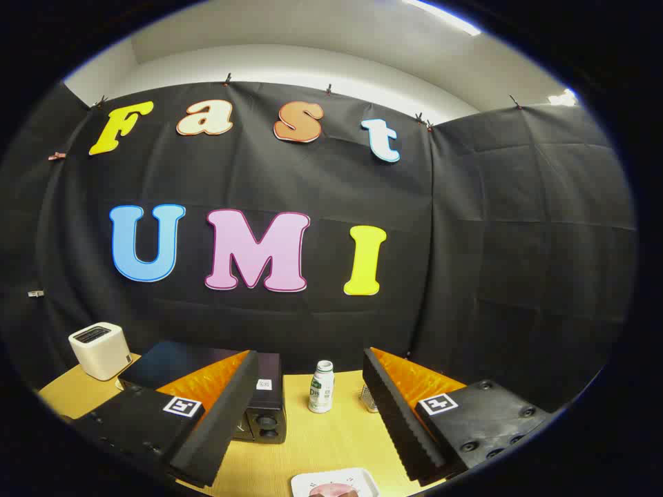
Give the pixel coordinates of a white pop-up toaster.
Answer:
[99,350]

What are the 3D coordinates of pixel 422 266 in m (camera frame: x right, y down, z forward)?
(0.421, 0.089, 0.986)

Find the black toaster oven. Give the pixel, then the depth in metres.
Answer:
(266, 407), 0.265 metres

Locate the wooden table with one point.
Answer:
(335,442)

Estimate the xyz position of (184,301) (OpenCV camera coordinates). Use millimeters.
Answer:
(-513, 210, 656)

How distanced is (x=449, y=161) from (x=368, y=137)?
1.498 ft

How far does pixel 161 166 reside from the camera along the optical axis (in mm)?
636

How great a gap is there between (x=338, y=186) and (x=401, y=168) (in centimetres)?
36.2

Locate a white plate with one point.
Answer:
[339, 482]

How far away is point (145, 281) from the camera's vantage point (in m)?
0.605

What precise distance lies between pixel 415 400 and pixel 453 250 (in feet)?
3.390

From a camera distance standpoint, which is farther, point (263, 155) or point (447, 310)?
point (447, 310)

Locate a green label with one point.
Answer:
(321, 387)

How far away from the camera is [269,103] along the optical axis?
2.571ft

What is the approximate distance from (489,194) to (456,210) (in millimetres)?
201

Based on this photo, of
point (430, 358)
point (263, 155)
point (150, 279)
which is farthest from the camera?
point (430, 358)

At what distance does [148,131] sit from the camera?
596mm

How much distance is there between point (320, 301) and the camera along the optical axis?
81.9 cm

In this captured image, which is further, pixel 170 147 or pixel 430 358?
pixel 430 358

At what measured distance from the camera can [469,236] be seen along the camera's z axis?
891mm

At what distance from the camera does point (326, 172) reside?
0.857 m

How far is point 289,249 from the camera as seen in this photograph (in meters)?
0.790
